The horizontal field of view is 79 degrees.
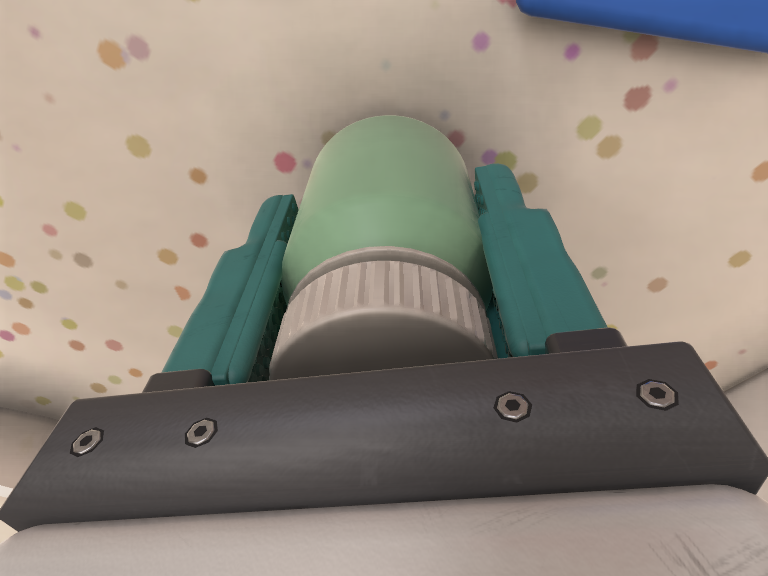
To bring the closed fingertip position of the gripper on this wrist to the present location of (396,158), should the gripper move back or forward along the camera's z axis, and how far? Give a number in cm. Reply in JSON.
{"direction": "back", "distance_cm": 3.1}

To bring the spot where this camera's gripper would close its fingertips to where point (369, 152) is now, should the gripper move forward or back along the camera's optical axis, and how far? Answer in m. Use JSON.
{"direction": "back", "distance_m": 0.027}

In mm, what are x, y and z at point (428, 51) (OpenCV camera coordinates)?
(14, -77, 151)

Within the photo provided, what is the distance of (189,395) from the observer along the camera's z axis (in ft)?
0.236

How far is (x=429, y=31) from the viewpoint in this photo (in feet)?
0.484

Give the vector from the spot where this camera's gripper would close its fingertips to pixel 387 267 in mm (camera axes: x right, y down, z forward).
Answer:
(-1, 19, -61)

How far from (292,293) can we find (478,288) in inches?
1.72

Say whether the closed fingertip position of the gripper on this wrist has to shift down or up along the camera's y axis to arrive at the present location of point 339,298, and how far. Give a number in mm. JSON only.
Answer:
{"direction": "down", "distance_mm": 24}

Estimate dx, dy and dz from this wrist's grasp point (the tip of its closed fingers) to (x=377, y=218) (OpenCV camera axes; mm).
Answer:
(-3, 7, -49)

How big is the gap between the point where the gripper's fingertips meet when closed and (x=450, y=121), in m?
0.045

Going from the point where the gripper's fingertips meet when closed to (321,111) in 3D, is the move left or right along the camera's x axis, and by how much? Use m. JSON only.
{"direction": "left", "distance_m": 0.024}

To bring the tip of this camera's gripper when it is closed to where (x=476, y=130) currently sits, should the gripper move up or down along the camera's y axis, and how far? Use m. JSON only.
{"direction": "up", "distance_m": 0.034}

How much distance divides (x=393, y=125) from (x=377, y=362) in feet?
0.264

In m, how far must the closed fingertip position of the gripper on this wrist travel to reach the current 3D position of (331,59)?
0.056

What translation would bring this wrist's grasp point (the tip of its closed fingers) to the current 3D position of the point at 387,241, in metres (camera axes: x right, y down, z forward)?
(-0.001, 0.012, -0.051)

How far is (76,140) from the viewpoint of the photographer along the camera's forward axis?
0.172 meters

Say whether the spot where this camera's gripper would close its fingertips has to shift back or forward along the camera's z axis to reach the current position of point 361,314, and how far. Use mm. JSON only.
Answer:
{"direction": "back", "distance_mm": 70}

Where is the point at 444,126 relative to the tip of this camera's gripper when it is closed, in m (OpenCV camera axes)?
(0.020, -0.035, 0.014)

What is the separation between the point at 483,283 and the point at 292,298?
0.046 metres

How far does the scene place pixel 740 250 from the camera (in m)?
0.196
